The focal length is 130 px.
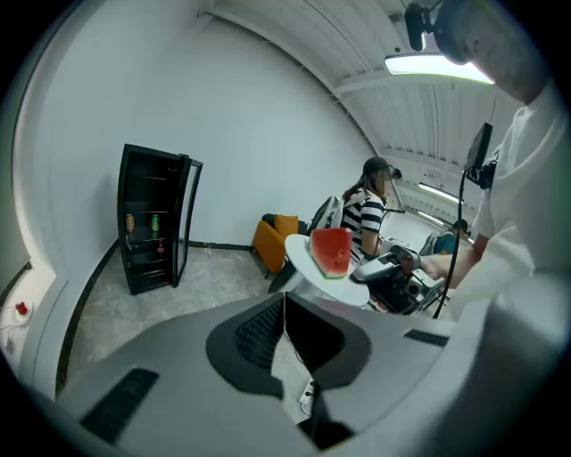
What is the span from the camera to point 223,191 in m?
1.472

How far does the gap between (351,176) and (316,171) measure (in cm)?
96.1

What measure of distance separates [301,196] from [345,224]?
130.3 centimetres

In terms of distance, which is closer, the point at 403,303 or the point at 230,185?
the point at 403,303

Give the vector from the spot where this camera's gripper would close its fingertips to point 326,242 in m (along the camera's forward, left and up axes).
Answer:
(0.090, -0.054, 0.032)

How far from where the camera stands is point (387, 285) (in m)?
0.204

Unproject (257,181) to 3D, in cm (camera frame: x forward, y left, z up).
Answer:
(162.3, 36.1, 58.7)

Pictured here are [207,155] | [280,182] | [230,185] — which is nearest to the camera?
[207,155]

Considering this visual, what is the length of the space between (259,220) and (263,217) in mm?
74

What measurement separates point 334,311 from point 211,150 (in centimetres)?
165.0

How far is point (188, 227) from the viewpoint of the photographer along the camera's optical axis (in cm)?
112.5

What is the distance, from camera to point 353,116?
1.724m

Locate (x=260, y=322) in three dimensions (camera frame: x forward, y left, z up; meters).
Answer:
(0.073, 0.016, -0.059)

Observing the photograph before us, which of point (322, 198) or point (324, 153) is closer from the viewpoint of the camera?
point (324, 153)

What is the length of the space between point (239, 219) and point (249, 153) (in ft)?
2.720

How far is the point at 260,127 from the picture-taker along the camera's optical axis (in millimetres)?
1328

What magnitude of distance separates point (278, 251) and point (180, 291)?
1.051m

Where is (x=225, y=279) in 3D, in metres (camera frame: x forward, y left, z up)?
(1.319, 0.651, -0.554)

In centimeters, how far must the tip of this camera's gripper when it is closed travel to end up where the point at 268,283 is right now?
157.7

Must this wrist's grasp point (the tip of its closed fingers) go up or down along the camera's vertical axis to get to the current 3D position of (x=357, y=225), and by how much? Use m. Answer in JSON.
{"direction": "up", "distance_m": 0.071}

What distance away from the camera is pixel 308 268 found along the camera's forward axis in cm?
17.1

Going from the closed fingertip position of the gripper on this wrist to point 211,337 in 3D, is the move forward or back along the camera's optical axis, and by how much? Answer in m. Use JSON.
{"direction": "back", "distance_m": 0.063}

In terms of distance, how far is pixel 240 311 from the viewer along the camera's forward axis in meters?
0.074

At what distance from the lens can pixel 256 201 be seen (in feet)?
5.705

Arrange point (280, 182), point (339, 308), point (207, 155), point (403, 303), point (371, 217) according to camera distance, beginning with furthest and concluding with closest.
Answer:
1. point (280, 182)
2. point (207, 155)
3. point (371, 217)
4. point (403, 303)
5. point (339, 308)

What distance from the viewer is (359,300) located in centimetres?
15.8

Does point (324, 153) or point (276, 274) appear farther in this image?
point (324, 153)
